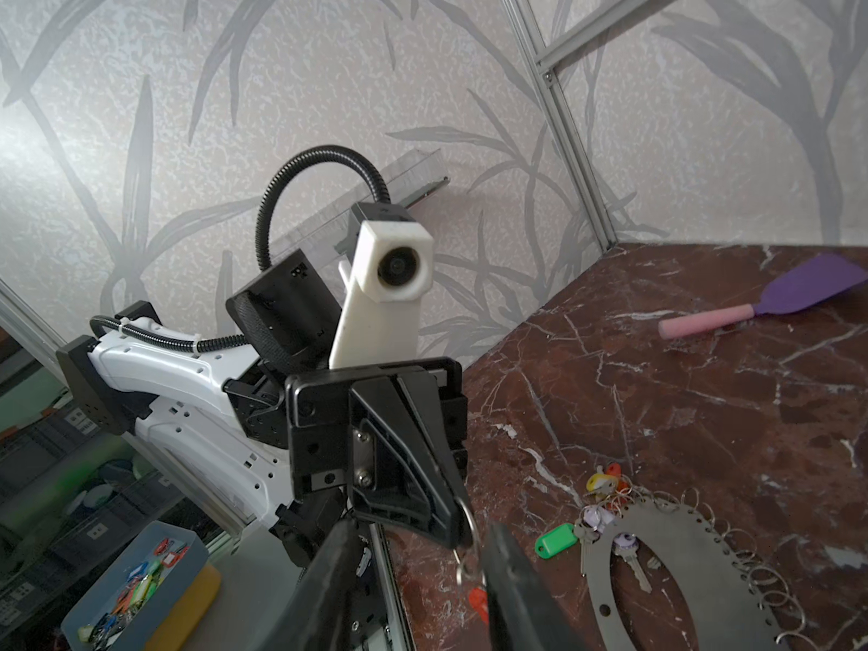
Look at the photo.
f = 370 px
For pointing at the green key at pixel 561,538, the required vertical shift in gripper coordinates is down.
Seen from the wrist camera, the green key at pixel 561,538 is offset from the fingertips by 158 millimetres to the right.
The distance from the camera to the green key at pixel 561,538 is 388 millimetres.
